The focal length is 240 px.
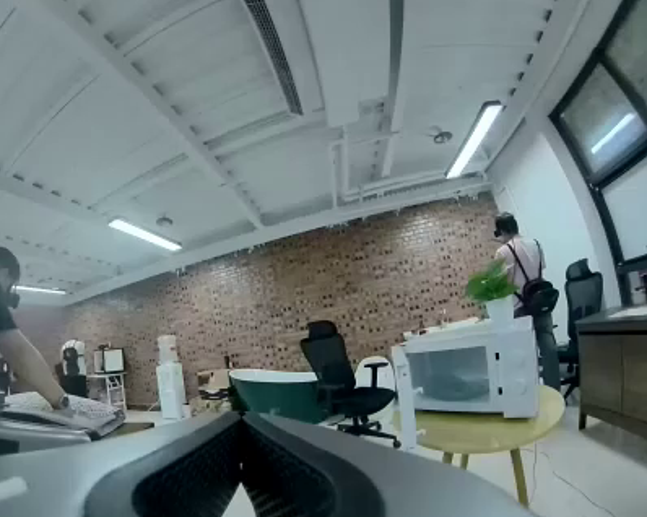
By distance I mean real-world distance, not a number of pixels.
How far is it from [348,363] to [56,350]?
6.289 m

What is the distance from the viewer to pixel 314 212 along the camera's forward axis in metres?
3.793

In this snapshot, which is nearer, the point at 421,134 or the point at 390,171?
the point at 421,134

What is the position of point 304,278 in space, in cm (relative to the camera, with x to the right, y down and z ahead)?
(-25.6, 28.2, 349.9)

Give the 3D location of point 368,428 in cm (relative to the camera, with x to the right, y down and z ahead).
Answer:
(47.6, 145.4, 191.8)

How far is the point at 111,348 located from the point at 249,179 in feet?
13.605

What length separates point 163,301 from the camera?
11.735 feet

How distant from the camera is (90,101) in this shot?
1.186m

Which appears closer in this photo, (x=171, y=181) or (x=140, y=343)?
(x=171, y=181)

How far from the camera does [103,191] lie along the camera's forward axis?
2039 mm

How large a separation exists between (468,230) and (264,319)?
3.165 metres

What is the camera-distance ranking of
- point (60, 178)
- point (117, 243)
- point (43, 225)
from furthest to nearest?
point (117, 243), point (43, 225), point (60, 178)

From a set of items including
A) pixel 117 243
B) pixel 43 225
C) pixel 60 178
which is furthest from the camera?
pixel 117 243

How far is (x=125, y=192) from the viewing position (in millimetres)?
2226

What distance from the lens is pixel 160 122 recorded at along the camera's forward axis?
1517 mm

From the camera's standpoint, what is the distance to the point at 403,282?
336.2 cm

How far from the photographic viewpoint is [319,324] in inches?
90.44

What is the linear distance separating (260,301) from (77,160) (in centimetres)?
287.3

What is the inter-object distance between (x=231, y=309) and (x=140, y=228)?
1.778 metres

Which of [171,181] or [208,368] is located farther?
[208,368]

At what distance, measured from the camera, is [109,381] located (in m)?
2.912

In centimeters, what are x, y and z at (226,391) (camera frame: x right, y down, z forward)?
(-121.1, 175.5, 276.1)

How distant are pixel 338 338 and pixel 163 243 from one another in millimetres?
2545
